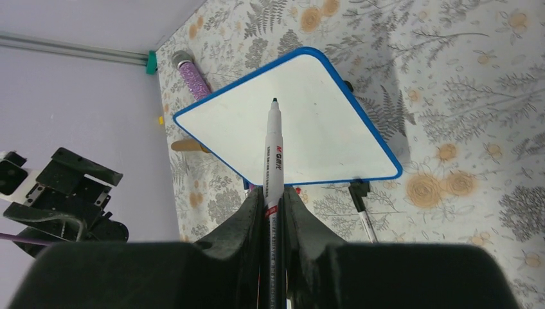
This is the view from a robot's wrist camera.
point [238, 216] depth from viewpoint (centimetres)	10.0
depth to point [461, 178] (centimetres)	32.2
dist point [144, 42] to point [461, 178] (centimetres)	88.6
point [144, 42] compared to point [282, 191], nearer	point [282, 191]
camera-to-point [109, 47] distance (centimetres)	83.7
